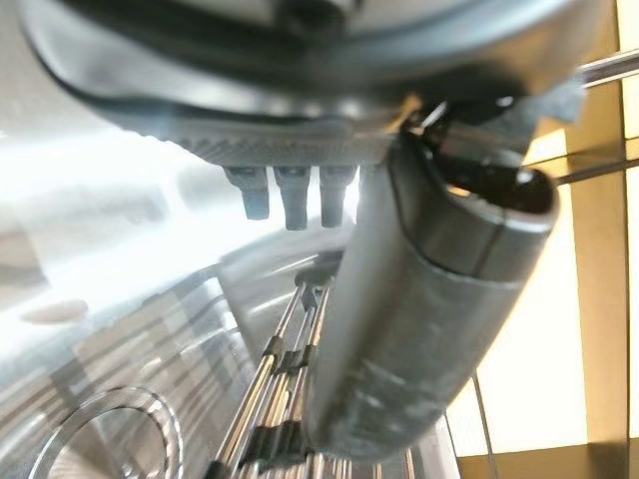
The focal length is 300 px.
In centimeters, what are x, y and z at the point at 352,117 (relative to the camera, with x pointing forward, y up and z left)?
(5.6, 2.5, -0.4)

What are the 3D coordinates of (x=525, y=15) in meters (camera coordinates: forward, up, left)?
(0.042, 0.034, -0.027)

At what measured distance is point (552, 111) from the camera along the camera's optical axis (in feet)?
0.168

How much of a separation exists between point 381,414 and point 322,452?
3.2 cm

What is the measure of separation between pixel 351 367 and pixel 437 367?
0.017 meters

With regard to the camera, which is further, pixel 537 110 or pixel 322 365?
pixel 322 365

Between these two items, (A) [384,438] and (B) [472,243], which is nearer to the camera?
(B) [472,243]

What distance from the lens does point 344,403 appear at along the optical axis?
0.064 m

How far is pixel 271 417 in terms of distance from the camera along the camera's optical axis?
4.16 inches

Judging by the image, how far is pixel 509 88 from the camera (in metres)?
0.049

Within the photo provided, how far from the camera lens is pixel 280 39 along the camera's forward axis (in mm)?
45

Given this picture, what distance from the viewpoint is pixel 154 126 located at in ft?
0.202

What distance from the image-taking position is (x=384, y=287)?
0.051 meters

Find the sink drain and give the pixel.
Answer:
(101,439)

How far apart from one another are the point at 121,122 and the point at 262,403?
97 mm

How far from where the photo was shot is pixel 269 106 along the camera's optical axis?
5.5 centimetres
